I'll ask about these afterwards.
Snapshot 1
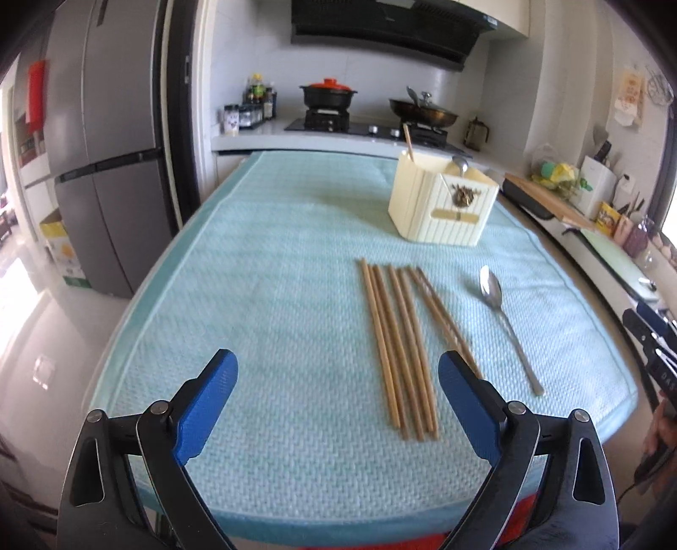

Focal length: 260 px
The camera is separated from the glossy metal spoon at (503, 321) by 0.30 m.
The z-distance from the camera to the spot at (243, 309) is 0.28 m.
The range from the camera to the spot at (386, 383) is 0.22 m.
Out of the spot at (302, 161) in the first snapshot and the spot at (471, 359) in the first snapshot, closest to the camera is the spot at (471, 359) in the first snapshot.
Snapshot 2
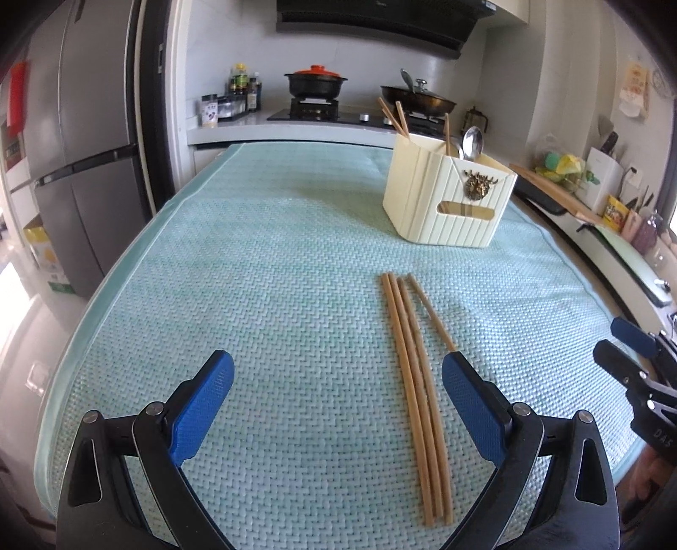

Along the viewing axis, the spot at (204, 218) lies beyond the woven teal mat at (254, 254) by 0.05 m.
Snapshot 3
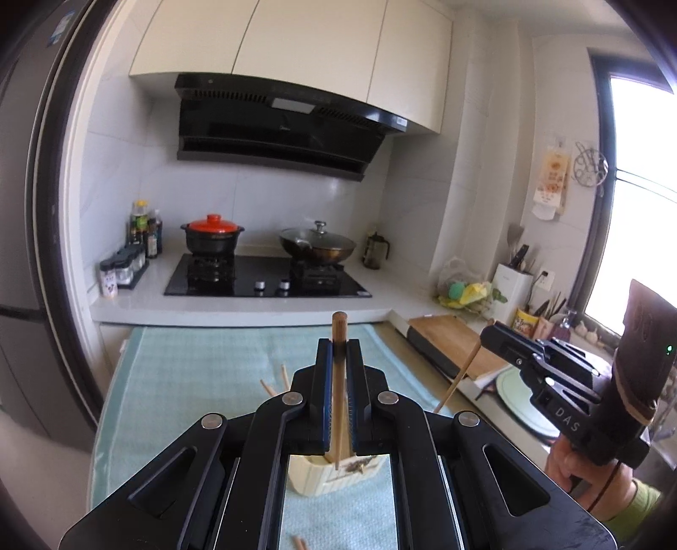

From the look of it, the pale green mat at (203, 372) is 0.53 m from the camera.
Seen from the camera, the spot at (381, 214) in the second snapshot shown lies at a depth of 0.39 m.
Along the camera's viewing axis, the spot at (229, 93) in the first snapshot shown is 0.78 m out.
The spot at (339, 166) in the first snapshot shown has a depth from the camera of 0.69 m.
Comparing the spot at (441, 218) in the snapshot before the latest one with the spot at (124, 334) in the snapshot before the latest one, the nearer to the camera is the spot at (124, 334) in the snapshot before the latest one.
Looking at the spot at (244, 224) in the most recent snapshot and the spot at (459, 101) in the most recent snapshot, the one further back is the spot at (244, 224) in the most recent snapshot.
